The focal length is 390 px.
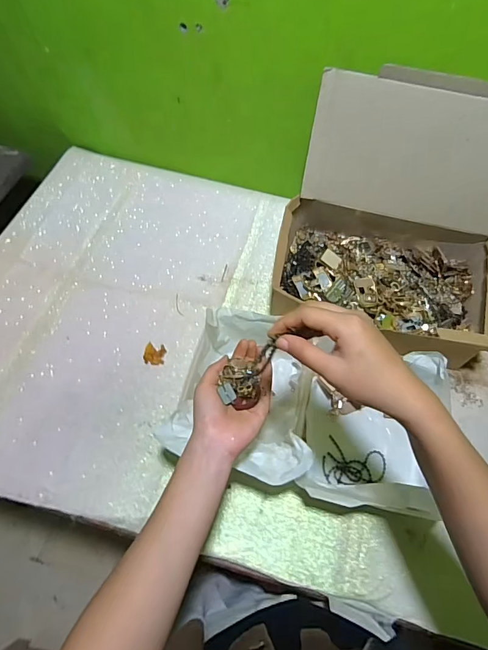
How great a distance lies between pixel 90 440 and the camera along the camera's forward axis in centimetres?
59.4

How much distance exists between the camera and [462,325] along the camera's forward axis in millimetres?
592

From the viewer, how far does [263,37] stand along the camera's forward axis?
0.49 meters

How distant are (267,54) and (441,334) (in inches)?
18.20

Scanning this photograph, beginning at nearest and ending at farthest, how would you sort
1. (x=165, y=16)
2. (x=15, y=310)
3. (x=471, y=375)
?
1. (x=165, y=16)
2. (x=471, y=375)
3. (x=15, y=310)

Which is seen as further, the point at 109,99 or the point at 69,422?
the point at 109,99

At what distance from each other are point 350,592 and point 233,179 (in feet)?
2.23

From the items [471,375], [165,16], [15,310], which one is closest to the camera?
[165,16]

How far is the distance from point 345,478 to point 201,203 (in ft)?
1.77

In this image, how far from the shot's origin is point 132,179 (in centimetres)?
77.5

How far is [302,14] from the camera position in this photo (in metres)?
0.45

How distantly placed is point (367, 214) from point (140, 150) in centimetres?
47.2

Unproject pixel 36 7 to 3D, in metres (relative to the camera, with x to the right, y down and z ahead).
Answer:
(-0.310, -0.484, 0.572)

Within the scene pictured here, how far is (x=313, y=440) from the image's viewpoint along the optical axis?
56.0cm

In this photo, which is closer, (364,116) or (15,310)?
(364,116)

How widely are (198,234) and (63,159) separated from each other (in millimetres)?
329

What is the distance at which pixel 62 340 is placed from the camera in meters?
0.66

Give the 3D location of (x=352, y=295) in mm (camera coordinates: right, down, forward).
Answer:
(175, -53, 602)

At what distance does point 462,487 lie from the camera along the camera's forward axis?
0.29 meters

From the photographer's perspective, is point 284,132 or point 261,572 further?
point 284,132

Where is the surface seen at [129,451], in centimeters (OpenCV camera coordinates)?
(-15.2, 16.9, 58.4)

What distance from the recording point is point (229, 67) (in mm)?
544

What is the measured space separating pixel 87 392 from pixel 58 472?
0.361 feet
